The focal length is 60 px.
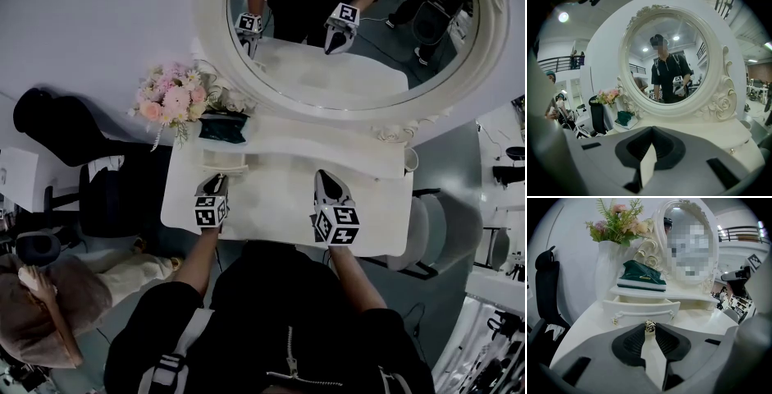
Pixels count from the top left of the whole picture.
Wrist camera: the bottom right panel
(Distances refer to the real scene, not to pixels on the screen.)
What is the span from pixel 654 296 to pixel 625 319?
0.317ft

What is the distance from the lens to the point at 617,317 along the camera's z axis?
0.109 meters

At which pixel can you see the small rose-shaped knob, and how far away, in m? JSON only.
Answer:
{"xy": [649, 326], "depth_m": 0.102}

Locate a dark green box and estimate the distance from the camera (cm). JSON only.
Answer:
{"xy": [642, 276], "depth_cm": 16.0}

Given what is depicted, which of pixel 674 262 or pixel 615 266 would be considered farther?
pixel 674 262

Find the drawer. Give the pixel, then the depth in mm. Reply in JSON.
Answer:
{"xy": [642, 310], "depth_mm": 109}

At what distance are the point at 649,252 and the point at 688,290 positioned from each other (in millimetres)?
330

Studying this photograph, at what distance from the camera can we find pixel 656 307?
0.112m

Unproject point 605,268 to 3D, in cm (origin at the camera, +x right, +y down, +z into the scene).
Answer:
(-14.0, -8.7, 15.0)

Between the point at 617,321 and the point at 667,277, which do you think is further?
the point at 667,277

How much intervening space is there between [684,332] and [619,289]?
0.179 m

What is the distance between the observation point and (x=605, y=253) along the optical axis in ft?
0.431

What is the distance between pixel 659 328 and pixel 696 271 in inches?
18.00

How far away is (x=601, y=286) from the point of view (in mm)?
163

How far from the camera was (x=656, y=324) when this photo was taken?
0.103 metres

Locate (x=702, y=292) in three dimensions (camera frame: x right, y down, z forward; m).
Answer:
(0.437, -0.025, 0.382)

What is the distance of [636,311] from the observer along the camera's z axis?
0.109 metres

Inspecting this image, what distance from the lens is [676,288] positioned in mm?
322

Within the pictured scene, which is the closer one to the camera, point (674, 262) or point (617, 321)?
point (617, 321)

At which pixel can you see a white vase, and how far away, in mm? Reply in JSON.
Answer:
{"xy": [608, 267], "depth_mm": 151}

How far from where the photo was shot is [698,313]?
0.901 ft
